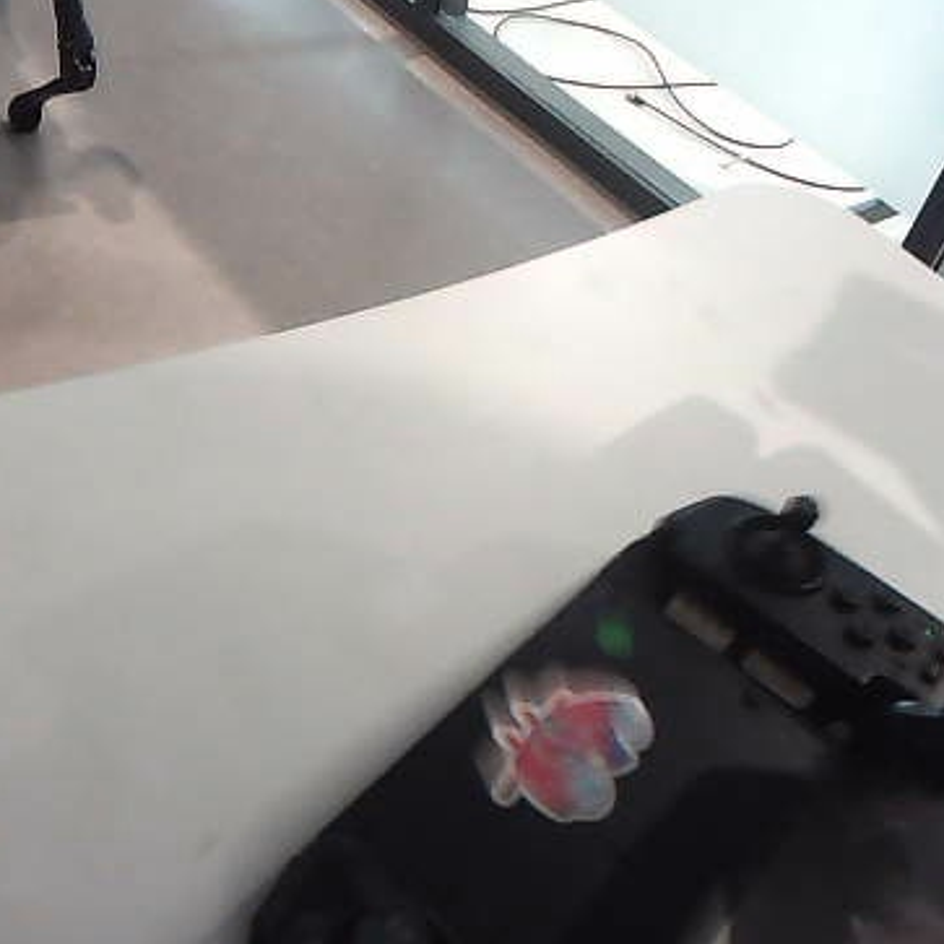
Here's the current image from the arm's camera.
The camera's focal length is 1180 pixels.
the depth at the red-and-white sticker at (563,739), in mm? No need to be exact. 313 mm
How broad is the red-and-white sticker at (563,739), in mm? No need to be exact. 43 mm
